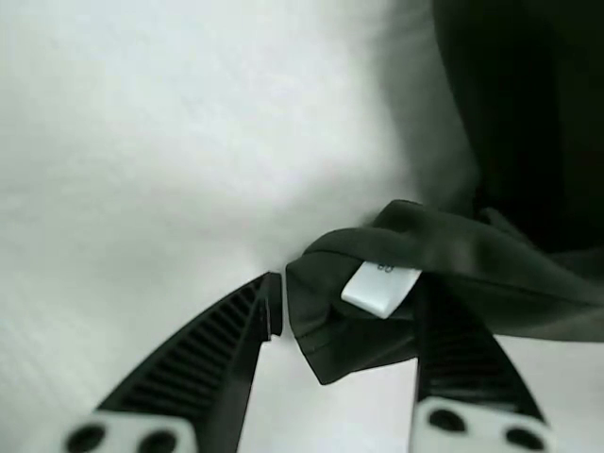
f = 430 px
> What's the distance to the white label from the camera position (m)? A rough figure will do.
0.12 m
